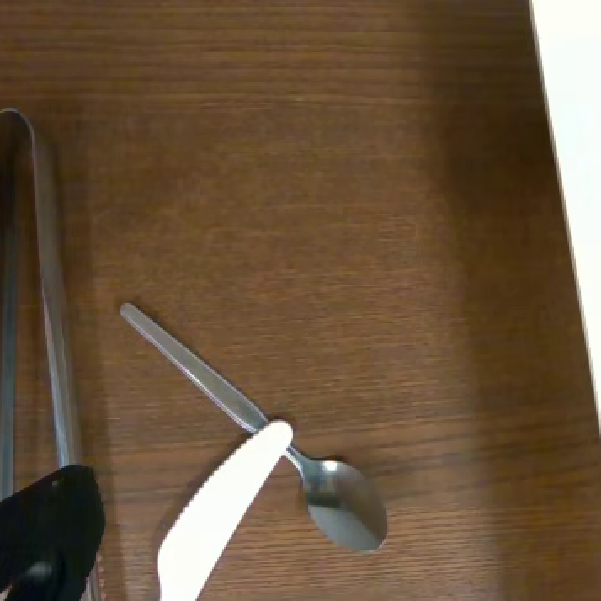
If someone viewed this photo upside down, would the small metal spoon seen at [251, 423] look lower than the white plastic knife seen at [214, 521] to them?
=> Yes
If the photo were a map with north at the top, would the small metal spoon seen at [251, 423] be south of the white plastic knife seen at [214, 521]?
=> No
